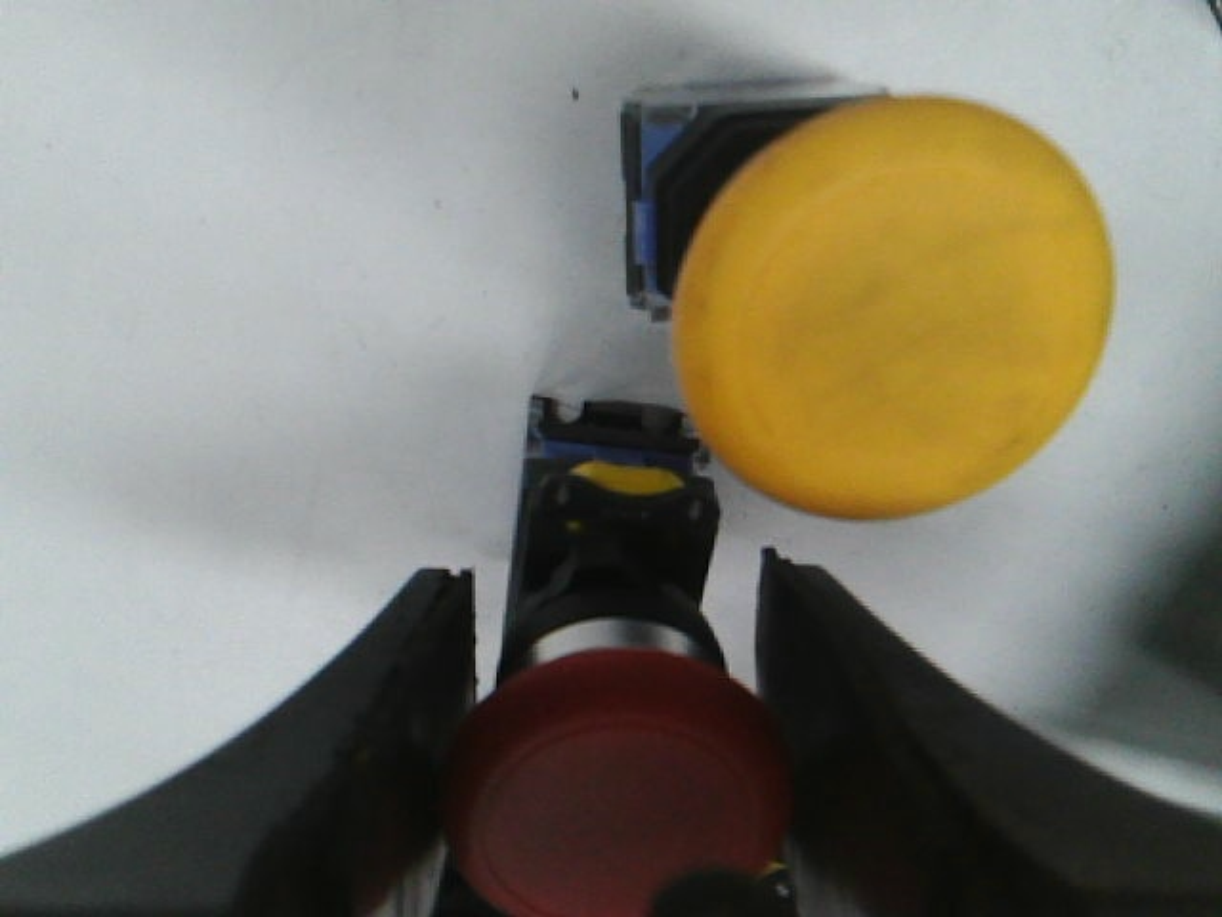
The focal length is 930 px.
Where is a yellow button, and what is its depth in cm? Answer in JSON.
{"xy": [892, 297], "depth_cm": 7.7}
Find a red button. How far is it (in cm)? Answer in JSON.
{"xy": [617, 772], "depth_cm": 9.5}
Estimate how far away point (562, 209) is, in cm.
14.8
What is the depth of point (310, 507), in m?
0.166
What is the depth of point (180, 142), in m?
0.141
